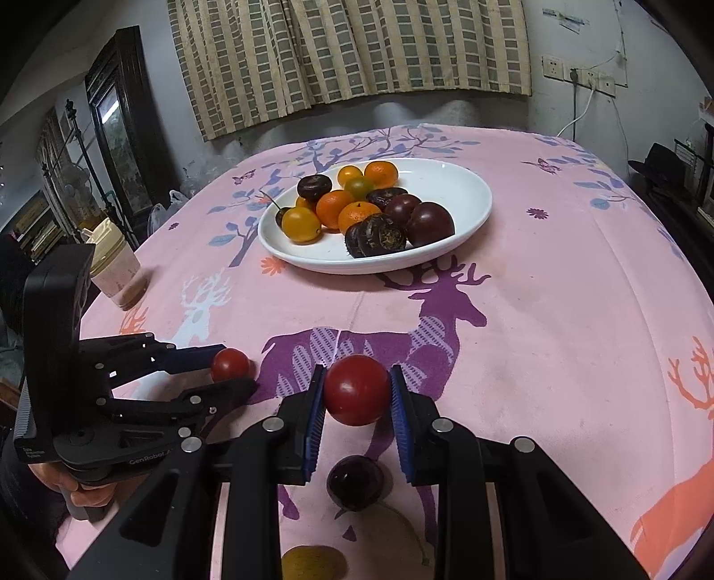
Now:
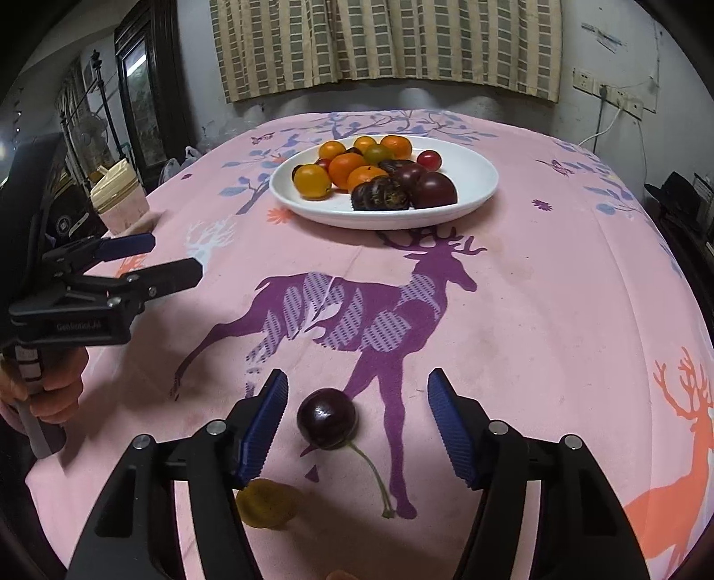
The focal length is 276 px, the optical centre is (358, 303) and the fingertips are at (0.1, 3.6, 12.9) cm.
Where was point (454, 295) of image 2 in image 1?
[464, 333]
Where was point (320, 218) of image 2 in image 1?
[316, 267]
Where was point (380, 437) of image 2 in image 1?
[410, 492]
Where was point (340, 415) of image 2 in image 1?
[368, 477]
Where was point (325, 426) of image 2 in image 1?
[355, 491]
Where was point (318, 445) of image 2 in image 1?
[351, 510]
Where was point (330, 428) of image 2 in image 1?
[360, 491]
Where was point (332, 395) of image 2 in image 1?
[357, 462]
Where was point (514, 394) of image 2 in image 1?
[537, 427]
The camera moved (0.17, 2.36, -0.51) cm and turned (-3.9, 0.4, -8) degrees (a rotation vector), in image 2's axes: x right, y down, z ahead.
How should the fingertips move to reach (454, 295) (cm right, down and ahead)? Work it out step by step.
Match in image 1: (464, 333)
Lens distortion: too large to triangulate
Depth by eye ~ 18.0 cm
Right of the camera ~ 6.5 cm
Down from the camera ~ -0.6 cm
Offset = (right, down, depth) - fingertips = (6.5, -0.6, 18.0) - (0.1, 3.6, 12.9) = (6.4, -4.2, 5.1) cm
Would the fingertips close on that exact spot? no
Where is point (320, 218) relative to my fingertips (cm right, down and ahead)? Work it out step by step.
Match in image 1: (316, 267)
Lens distortion: too large to triangulate
Depth by eye ~ 21.9 cm
Right of the camera ~ -3.1 cm
Down from the camera ~ -7.1 cm
Offset = (right, down, depth) - fingertips = (-3.1, -7.1, 21.9) - (0.1, 3.6, 12.9) = (-3.2, -10.7, 9.0) cm
Would the fingertips close on that exact spot? no
